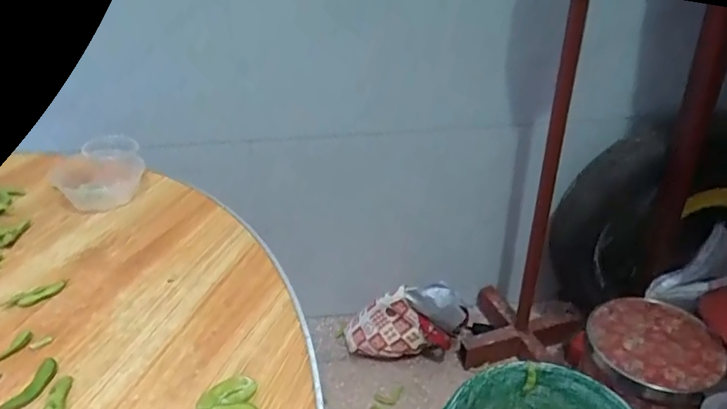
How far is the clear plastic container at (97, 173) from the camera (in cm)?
67.0
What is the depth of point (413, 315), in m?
1.261
